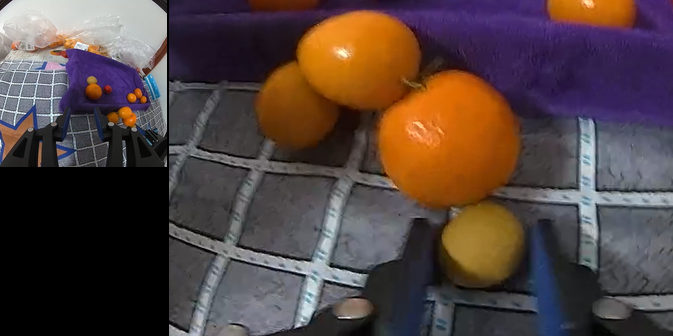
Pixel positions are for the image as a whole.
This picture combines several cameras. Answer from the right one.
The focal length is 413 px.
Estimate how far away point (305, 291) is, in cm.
11.6
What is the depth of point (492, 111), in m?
0.12
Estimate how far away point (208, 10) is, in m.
0.17
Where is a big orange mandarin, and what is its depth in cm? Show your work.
Pixel: (449, 135)
Endpoints: (396, 187), (504, 99)
Span in the image = √((504 − 396)² + (187 − 99)²) = 139 px
Physical span ≈ 4.0 cm
Depth = focal length × physical span / span in the image = 413 × 4.0 / 139 = 11.9 cm
